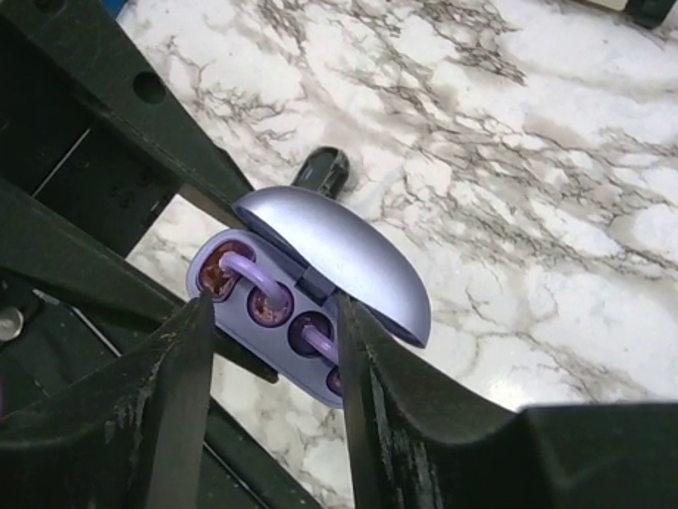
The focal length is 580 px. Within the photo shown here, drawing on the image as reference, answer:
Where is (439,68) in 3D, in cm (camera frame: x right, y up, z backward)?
(9.0, 16.8, -52.4)

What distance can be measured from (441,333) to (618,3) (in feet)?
1.052

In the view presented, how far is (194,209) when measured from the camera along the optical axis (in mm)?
508

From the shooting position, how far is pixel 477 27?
532mm

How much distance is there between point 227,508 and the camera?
1.446ft

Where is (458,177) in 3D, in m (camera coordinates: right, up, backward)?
(0.100, 0.065, -0.494)

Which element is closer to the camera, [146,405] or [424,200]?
[146,405]

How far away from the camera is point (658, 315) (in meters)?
0.450

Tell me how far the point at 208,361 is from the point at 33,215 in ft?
0.195

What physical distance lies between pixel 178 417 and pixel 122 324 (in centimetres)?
6.8

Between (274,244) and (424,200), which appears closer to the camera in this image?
(274,244)

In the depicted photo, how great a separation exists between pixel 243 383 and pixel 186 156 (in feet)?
1.095

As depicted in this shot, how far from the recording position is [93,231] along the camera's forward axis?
179 millimetres

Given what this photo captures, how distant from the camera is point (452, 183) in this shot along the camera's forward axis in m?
0.493

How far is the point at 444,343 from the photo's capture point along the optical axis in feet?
1.506

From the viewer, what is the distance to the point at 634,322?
451mm

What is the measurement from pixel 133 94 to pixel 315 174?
332mm

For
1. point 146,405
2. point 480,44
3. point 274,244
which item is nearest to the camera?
point 146,405

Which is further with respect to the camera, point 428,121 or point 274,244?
point 428,121

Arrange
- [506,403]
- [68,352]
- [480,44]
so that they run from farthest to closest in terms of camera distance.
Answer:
[480,44] > [68,352] > [506,403]

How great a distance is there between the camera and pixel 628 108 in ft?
1.630

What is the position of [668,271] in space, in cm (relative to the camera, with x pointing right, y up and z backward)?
(25.2, -1.3, -45.8)

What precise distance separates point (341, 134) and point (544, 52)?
194 mm
